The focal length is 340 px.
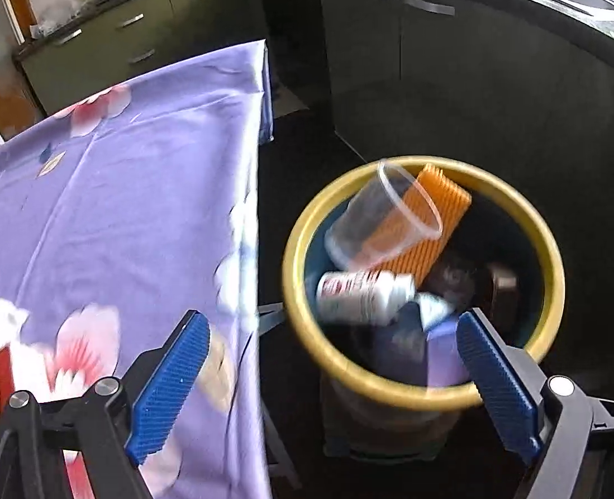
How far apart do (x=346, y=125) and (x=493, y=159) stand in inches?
27.38

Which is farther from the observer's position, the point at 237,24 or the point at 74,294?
the point at 237,24

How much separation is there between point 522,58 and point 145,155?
0.550 meters

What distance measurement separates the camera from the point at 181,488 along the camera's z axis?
142mm

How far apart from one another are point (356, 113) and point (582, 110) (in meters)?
0.791

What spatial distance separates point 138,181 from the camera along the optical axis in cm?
29.6

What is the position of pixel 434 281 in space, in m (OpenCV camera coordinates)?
(0.131, 0.034, 0.339)

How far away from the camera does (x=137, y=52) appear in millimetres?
1418

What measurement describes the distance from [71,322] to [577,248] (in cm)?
70.8

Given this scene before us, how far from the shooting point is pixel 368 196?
0.924ft

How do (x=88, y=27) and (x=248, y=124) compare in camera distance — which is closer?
(x=248, y=124)

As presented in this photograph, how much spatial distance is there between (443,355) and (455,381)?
0.101 feet

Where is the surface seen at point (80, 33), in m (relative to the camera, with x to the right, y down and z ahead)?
(-1.167, -1.041, 1.189)

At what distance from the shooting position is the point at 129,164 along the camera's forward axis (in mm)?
316

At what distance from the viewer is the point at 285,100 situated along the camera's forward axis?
1.605 m

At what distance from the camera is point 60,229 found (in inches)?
10.95

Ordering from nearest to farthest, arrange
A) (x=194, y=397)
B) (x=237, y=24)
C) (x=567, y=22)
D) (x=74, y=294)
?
(x=194, y=397) < (x=74, y=294) < (x=567, y=22) < (x=237, y=24)

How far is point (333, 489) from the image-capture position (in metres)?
0.669

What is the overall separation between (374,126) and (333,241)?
797 millimetres

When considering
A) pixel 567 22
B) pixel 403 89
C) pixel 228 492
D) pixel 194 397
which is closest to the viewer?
pixel 228 492

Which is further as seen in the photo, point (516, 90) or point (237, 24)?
point (237, 24)

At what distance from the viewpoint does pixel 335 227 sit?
313 millimetres

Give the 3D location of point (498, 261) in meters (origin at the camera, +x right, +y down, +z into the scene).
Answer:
(0.187, 0.014, 0.302)
